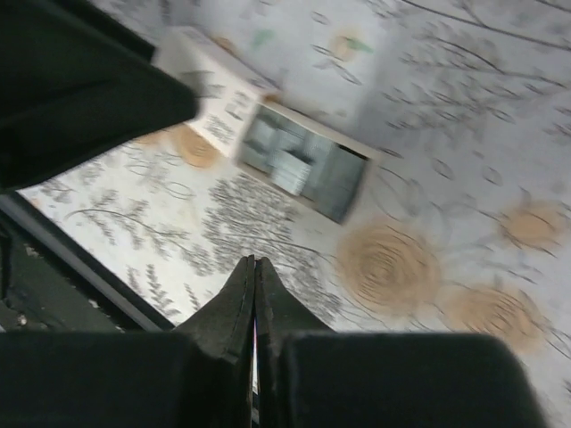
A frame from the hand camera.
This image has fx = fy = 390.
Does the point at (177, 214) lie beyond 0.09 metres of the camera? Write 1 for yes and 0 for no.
1

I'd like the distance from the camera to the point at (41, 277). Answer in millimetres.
293 millimetres.

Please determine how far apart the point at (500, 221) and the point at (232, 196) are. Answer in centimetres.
11.2 centimetres.

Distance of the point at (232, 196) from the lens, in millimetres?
188 millimetres.

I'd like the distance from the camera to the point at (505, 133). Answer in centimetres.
13.0 centimetres.

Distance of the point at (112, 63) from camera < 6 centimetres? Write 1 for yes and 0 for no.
0

